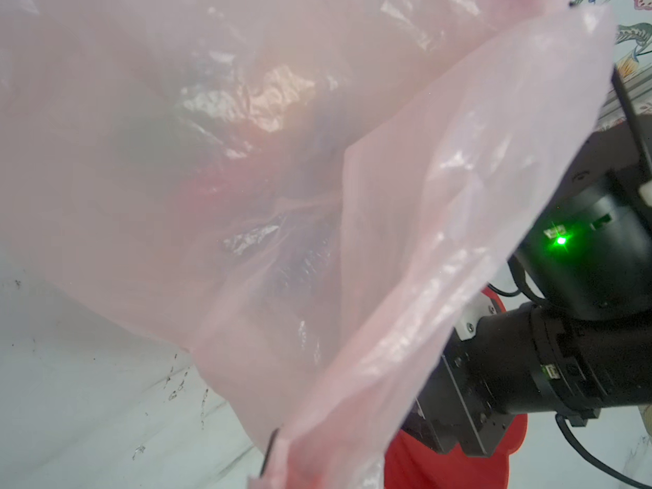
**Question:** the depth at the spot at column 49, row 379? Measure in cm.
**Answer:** It's roughly 19.2 cm from the lens.

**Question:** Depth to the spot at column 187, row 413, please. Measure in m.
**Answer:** 0.230 m.

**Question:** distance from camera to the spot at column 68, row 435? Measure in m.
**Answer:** Somewhere near 0.188 m.

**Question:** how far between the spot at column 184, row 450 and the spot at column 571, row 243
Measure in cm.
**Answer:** I'd say 23.8 cm.

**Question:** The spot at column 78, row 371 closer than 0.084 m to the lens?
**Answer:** nope

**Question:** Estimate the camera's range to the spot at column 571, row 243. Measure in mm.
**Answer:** Around 147 mm.

